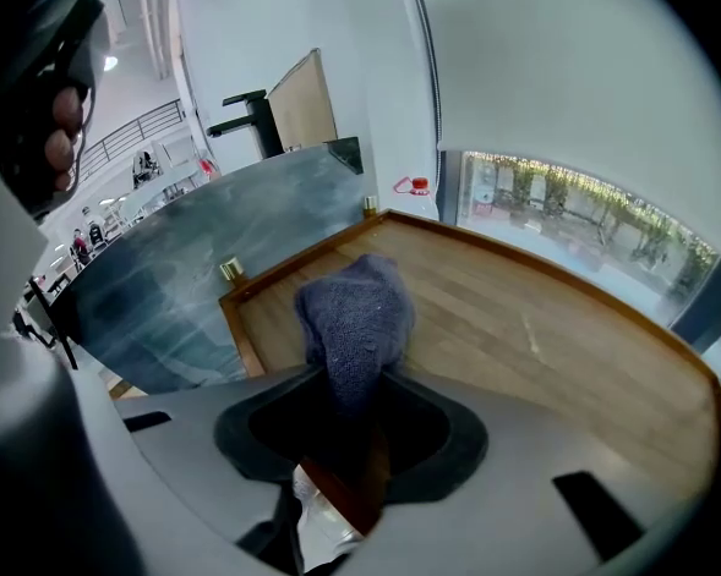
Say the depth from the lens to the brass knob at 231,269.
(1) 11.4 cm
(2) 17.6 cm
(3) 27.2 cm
2
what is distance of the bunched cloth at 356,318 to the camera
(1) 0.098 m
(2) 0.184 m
1
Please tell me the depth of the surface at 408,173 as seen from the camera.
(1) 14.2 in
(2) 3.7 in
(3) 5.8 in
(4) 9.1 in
1
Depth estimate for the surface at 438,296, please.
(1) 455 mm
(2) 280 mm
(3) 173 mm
3
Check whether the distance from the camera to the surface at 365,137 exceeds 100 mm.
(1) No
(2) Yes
2
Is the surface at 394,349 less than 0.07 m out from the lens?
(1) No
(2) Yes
1
